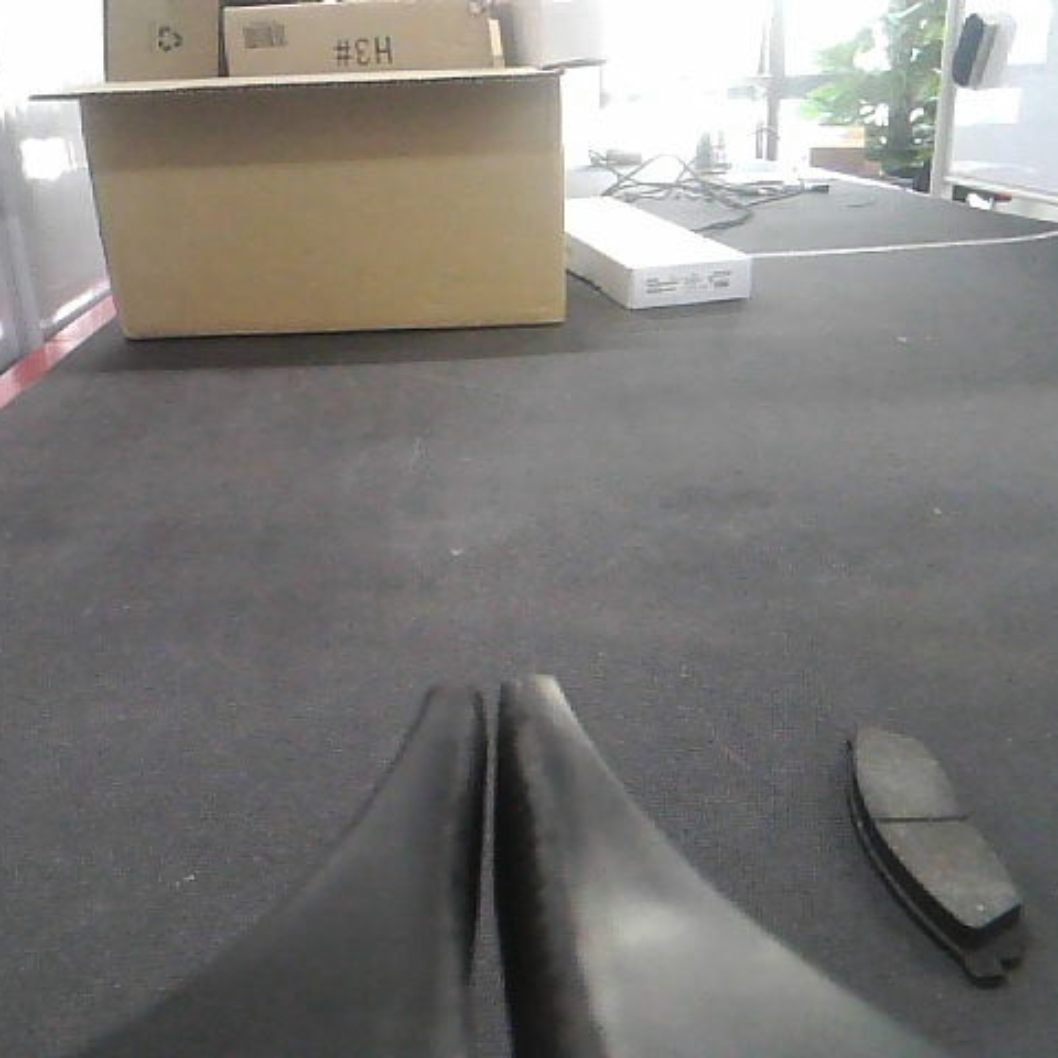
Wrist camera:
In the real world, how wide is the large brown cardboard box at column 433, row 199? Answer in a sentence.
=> Side to side, the width of the large brown cardboard box at column 433, row 199 is about 0.243 m.
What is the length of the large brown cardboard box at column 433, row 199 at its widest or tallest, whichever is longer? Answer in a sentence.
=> The longest visible dimension of the large brown cardboard box at column 433, row 199 is 0.452 m.
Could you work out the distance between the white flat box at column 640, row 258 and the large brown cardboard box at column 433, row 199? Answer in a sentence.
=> The actual distance between the white flat box at column 640, row 258 and the large brown cardboard box at column 433, row 199 is close to 0.258 m.
